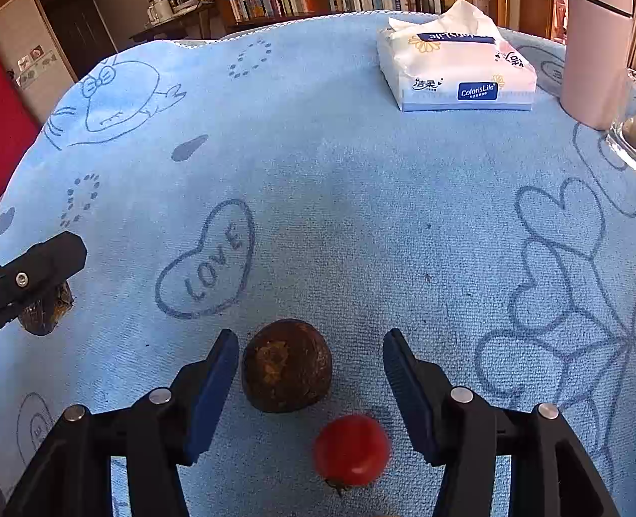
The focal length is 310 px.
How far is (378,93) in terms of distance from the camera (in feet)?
0.771

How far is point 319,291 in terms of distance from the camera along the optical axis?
0.151 m

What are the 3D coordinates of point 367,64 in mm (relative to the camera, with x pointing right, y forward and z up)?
(51, 264, 195)

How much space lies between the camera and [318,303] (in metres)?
0.148

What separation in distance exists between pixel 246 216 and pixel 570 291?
0.630ft

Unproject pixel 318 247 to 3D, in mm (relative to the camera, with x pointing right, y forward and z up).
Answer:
(0, 164, 6)

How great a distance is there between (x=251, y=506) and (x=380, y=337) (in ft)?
0.321

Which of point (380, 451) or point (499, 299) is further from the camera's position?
point (499, 299)

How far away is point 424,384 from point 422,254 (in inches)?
3.26

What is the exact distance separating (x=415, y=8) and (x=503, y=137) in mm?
1161

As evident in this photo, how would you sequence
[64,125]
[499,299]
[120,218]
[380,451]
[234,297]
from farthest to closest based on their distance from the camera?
[64,125], [120,218], [234,297], [499,299], [380,451]

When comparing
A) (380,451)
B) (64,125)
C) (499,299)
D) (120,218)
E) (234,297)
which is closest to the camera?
(380,451)

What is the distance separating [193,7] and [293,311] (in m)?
2.099

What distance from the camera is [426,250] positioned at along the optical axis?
0.152m

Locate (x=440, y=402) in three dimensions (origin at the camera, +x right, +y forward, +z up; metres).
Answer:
(0.034, 0.074, -0.039)

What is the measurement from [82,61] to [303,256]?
15.166ft

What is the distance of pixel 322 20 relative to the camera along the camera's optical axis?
1.001 feet

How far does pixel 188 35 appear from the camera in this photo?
2202mm

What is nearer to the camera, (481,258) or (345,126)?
(481,258)

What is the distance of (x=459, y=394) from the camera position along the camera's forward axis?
7.4cm

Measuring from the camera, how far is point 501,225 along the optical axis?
150mm

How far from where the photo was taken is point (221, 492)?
10.4 cm

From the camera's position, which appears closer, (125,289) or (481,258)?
(481,258)
